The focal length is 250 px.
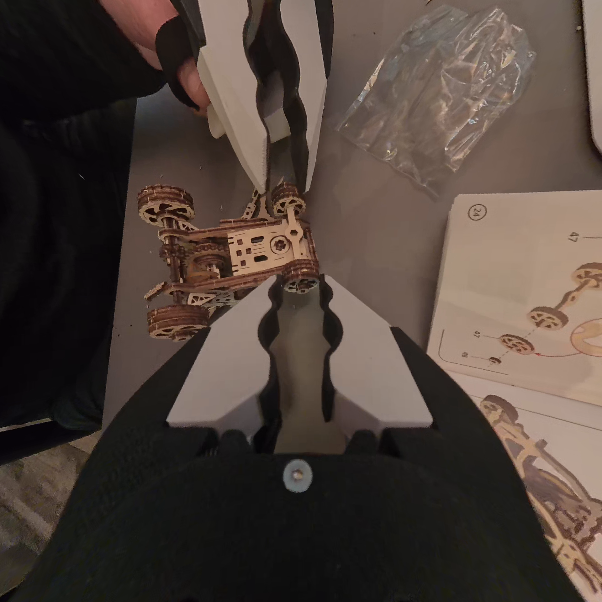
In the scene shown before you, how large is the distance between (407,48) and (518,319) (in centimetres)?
17.4

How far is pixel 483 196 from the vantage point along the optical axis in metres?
0.100

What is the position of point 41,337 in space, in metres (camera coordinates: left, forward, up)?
(0.256, 0.250, -0.036)

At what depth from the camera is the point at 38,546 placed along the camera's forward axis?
1.565 m

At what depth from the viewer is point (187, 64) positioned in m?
0.147

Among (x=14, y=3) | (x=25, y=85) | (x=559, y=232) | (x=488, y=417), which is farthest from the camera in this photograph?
(x=25, y=85)

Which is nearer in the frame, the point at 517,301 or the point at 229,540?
the point at 229,540

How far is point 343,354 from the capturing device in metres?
0.082

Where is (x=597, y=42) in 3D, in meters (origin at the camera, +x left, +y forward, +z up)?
(-0.142, 0.121, 0.124)

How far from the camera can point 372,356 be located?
81 millimetres

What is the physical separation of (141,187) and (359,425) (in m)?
0.338

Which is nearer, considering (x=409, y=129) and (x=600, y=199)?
(x=600, y=199)

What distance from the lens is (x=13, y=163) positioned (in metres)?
0.237

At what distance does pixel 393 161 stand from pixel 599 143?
92mm

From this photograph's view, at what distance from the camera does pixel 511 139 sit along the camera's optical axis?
0.445 ft

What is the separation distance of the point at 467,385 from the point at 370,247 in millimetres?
94

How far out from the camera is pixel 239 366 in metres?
0.078

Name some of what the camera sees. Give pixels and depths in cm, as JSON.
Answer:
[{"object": "open instruction booklet", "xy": [521, 293], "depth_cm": 10.4}, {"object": "wooden buggy", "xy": [254, 247], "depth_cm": 16.1}, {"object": "worktop", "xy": [374, 228], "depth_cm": 16.4}, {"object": "crumpled plastic bag", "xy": [440, 81], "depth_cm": 13.9}]
